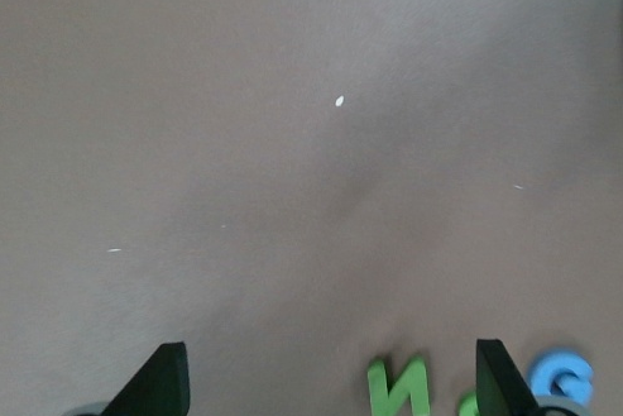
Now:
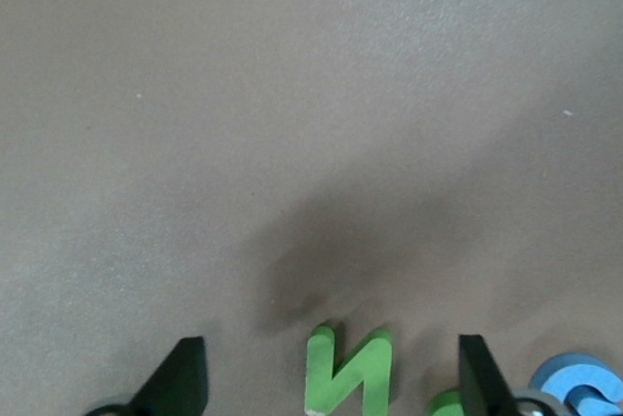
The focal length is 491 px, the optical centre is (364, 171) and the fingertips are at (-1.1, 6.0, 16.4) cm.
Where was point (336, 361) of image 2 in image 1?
[389, 383]
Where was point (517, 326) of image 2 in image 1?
[509, 335]
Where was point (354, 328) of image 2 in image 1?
[397, 357]
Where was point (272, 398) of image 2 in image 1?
out of view
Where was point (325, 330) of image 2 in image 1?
[378, 363]
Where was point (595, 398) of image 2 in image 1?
[573, 380]
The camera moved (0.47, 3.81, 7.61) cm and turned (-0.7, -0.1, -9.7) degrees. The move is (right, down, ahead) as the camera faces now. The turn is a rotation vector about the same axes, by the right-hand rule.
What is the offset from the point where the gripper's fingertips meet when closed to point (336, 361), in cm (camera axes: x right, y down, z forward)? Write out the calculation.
In image 1: (389, 383)
Lens distortion: small
Without the rotation = (389, 383) rotated by (0.7, 0.1, 9.7) degrees = (354, 377)
Shift in x = 354 - 336 = 18 px
Pixels from centre = 354 - 364 = -10 px
Depth = (focal length * move right - pixels from centre * move ahead) / shift = (491 * 0.47 - (-10) * 7.61) / 18 = (230.77 - (-76.1)) / 18 = 306.87 / 18 = 17.0 cm
Right of the camera = (x - centre x) * depth / focal length = (336 - 364) * 17.0 / 491 = -1.0 cm
Down from the camera = (y - centre y) * depth / focal length = (361 - 171) * 17.0 / 491 = 6.6 cm
Offset = (right, down, depth) - fingertips = (-1.0, 6.6, 17.0) - (-1.1, 6.0, 16.4) = (0.1, 0.6, 0.6) cm
Would the fingertips close on that exact spot? maybe
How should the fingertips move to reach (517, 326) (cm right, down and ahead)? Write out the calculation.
In image 1: (509, 335)
Lens distortion: small
Without the rotation = (509, 335) rotated by (0.7, 0.1, 9.7) degrees = (480, 350)
Shift in x = 480 - 517 = -37 px
Pixels from centre = 480 - 364 = 116 px
Depth = (focal length * move right - pixels from centre * move ahead) / shift = (491 * 0.47 - 116 * 7.61) / (-37) = (230.77 - 882.76) / (-37) = -651.99 / (-37) = 17.6 cm
Right of the camera = (x - centre x) * depth / focal length = (517 - 364) * 17.6 / 491 = 5.5 cm
Down from the camera = (y - centre y) * depth / focal length = (326 - 171) * 17.6 / 491 = 5.6 cm
Offset = (right, down, depth) - fingertips = (5.5, 5.6, 17.6) - (-1.1, 6.0, 16.4) = (6.6, -0.4, 1.2) cm
Would the fingertips close on that exact spot? no
